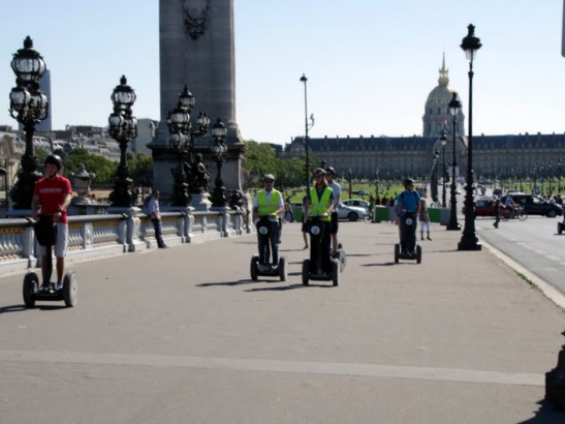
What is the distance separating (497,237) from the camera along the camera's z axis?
4106cm

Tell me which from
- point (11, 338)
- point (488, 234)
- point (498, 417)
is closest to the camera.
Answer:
point (498, 417)

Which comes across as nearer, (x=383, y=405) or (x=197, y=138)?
(x=383, y=405)

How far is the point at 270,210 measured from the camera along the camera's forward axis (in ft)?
56.9

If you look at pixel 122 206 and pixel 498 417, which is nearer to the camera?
pixel 498 417

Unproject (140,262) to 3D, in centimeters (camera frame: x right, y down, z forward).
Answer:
(-314, 111, 2237)

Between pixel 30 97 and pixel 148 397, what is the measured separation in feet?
46.9

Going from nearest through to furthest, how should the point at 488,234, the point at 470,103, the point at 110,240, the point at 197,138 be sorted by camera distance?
the point at 110,240
the point at 470,103
the point at 488,234
the point at 197,138

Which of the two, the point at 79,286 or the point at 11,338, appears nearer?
the point at 11,338

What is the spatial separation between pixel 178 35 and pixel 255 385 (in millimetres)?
47424

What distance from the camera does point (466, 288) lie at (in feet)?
55.2

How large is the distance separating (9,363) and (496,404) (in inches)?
164

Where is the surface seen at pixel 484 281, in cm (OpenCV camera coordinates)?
(363, 125, 1815)

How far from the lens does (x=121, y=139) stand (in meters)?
27.6

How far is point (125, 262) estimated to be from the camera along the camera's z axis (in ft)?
73.1

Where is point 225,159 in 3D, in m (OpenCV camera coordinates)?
(-3.03, -2.78, 53.82)

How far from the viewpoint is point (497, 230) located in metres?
49.9

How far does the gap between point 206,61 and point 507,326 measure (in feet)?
144

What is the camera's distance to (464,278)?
61.8ft

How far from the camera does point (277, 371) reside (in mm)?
8656

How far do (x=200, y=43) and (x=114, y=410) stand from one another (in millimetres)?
48241

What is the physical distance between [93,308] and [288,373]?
5000mm

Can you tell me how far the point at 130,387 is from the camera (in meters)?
7.91
